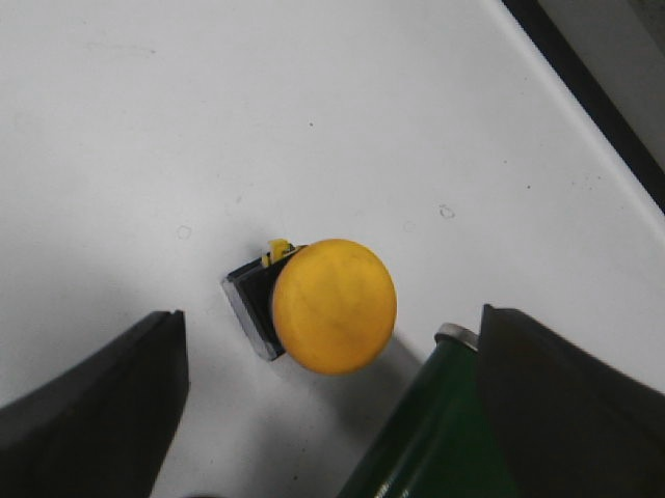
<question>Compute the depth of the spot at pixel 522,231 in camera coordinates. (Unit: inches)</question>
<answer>approx. 10.8 in</answer>
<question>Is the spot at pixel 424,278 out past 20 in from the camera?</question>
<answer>no</answer>
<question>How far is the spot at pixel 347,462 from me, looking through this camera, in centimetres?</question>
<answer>approx. 21.9 cm</answer>
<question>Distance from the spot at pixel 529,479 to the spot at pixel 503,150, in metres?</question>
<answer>approx. 0.208 m</answer>
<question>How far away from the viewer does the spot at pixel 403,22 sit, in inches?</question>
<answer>approx. 10.2 in</answer>
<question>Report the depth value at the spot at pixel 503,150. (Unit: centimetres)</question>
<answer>approx. 27.5 cm</answer>
